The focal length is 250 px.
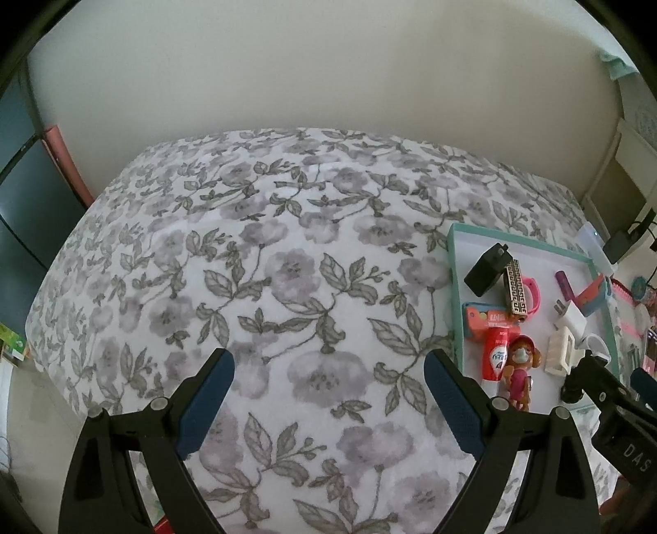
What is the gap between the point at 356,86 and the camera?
16.51 inches

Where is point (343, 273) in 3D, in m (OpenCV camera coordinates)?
(0.018, -0.010, 0.291)

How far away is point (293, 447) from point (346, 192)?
0.338 meters

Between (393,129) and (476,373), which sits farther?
(393,129)

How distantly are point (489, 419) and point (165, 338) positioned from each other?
318mm

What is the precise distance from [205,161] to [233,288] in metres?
0.363

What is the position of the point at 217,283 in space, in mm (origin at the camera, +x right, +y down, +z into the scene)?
(-136, 1, 294)

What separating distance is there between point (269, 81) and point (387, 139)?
314 mm

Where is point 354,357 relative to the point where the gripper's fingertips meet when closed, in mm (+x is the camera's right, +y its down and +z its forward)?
(27, 39, 108)

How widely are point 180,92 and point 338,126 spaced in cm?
47.1

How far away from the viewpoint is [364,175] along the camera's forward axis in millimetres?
382

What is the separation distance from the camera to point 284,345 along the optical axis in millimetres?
249

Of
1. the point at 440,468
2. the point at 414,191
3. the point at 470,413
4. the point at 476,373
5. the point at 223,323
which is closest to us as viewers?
the point at 470,413

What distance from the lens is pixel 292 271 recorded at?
0.296 m

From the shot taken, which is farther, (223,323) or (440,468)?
(223,323)

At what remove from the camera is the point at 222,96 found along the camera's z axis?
1.573 ft

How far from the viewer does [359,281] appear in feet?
0.930

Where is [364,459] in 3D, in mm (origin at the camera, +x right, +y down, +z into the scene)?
(34, 160, 185)

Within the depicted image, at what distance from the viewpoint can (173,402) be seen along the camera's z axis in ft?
0.223

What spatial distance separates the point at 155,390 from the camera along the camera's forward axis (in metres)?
0.221

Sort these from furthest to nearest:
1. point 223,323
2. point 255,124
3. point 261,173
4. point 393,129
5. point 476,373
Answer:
point 255,124
point 393,129
point 261,173
point 223,323
point 476,373

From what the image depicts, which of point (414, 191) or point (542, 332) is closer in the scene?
point (542, 332)

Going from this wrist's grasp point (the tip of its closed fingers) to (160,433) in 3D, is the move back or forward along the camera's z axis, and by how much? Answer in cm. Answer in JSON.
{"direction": "back", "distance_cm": 7.7}

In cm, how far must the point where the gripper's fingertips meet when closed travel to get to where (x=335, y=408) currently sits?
11.7

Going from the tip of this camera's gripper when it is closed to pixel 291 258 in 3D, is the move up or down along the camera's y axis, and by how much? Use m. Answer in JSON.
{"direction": "up", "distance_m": 0.063}

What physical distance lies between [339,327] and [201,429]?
0.636ft

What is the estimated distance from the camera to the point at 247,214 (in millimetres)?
353
